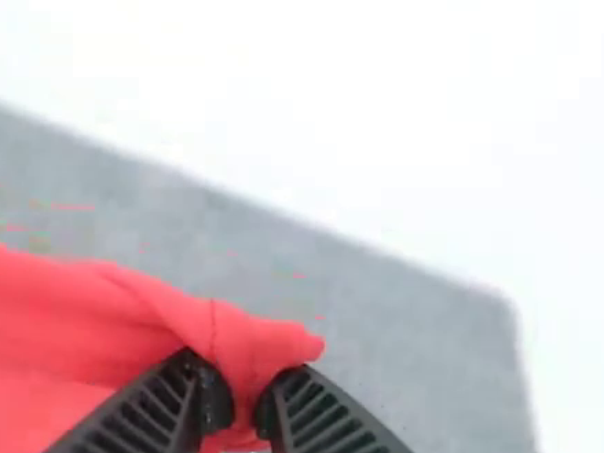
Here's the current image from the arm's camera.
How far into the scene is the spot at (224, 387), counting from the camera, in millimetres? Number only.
123
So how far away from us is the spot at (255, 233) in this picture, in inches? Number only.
21.8
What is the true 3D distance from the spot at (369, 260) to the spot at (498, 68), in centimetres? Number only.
20.8
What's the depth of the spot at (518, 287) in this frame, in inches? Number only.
27.3
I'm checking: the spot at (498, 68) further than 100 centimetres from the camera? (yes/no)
No
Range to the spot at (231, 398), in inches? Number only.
4.9
